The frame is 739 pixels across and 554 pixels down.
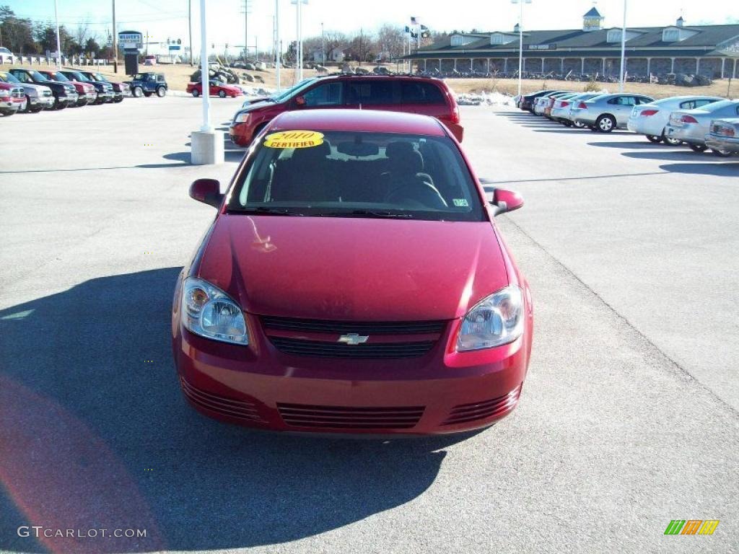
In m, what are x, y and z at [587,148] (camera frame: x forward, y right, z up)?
(22.91, 6.28, 3.69)

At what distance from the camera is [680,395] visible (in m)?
4.87

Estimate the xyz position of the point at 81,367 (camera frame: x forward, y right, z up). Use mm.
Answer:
(5047, -1828, -574)

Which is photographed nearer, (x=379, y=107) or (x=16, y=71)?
(x=379, y=107)

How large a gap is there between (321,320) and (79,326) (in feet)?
9.83

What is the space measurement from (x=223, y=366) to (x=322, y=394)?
1.58 ft

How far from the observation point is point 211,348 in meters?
3.66

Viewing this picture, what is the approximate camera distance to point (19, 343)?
5457 mm

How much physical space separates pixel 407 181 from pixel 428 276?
1.36 m

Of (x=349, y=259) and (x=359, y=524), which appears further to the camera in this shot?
(x=349, y=259)

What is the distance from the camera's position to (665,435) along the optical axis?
430cm

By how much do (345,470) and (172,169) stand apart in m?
12.6

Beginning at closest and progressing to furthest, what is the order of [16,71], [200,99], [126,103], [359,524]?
[359,524]
[16,71]
[126,103]
[200,99]

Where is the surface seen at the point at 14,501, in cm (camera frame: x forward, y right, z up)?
(343, -153, -97)

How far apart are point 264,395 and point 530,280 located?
4.47 metres

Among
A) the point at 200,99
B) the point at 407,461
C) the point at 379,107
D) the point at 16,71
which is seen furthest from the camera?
the point at 200,99

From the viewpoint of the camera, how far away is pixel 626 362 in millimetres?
5434

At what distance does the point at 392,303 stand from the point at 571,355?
2.33 meters

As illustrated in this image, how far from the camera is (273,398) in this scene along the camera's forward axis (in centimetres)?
353

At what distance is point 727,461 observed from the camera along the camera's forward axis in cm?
401

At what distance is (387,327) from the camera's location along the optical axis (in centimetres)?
359

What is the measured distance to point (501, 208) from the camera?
5.50 meters

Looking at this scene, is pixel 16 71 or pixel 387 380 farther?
pixel 16 71
